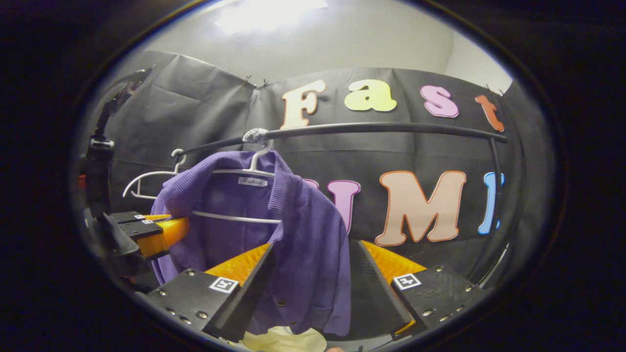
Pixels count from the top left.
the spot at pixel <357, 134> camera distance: 59 cm
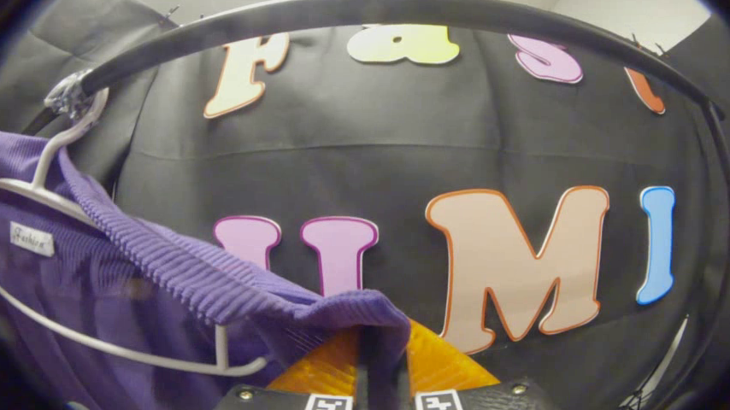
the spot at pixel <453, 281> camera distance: 37 cm
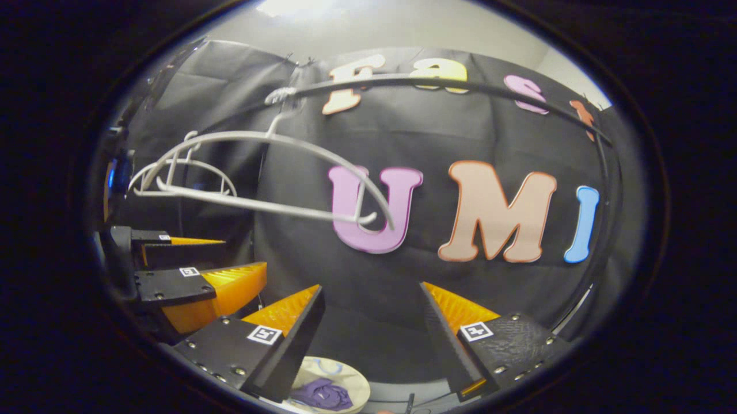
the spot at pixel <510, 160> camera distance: 39 cm
